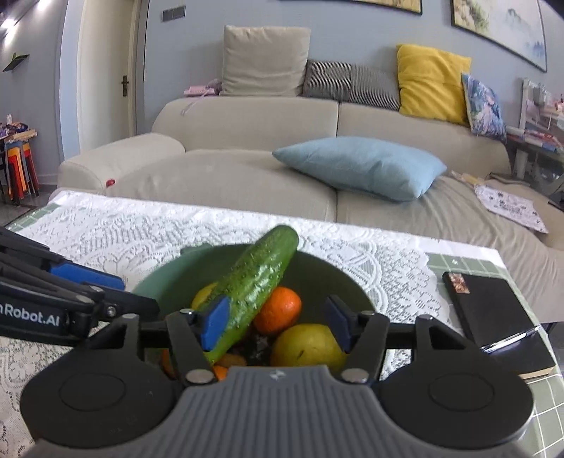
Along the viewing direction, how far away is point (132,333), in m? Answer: About 0.071 meters
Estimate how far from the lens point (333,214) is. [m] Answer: About 0.626 meters
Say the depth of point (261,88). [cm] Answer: About 116.7 centimeters
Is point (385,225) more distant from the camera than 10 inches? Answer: Yes
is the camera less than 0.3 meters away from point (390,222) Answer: No
